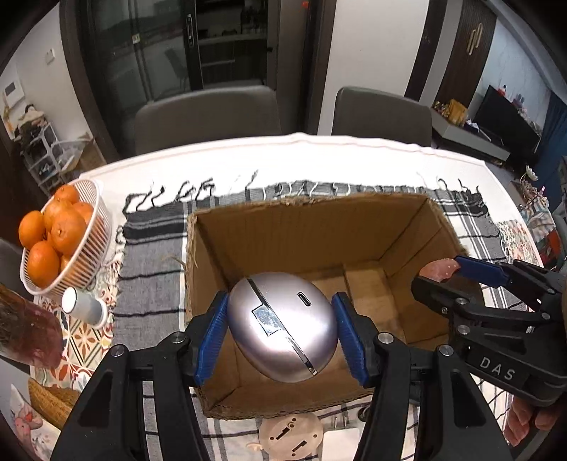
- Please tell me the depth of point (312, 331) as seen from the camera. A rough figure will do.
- 0.09 m.
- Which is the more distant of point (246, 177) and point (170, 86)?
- Point (170, 86).
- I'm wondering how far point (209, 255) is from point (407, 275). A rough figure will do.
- 0.23 m.
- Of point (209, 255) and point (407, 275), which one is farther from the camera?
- Point (407, 275).
